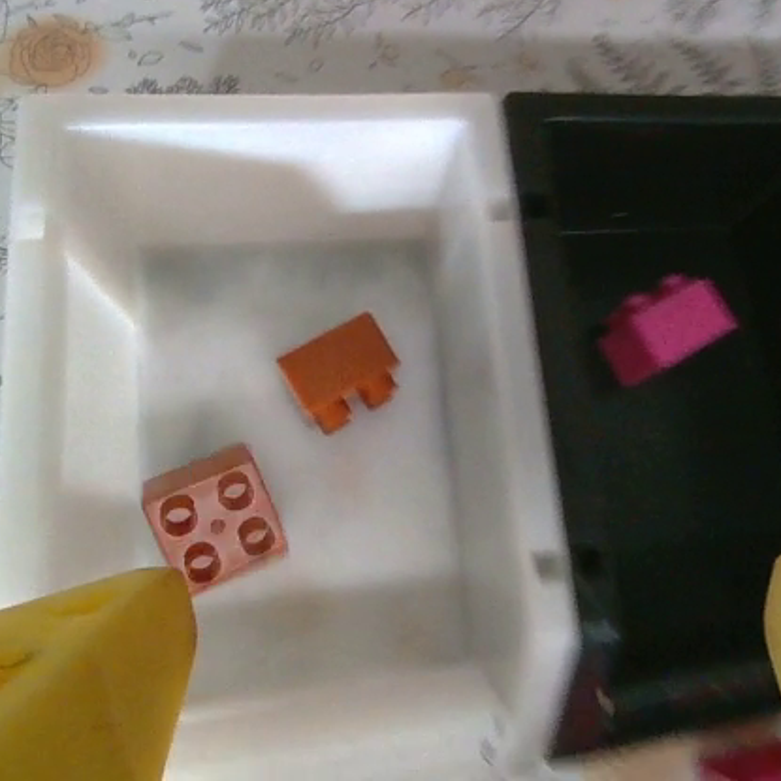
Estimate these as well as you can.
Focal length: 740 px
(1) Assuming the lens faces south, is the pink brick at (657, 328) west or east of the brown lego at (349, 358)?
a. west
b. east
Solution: a
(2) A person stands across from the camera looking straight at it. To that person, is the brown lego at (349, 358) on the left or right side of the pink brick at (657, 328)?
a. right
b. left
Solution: a
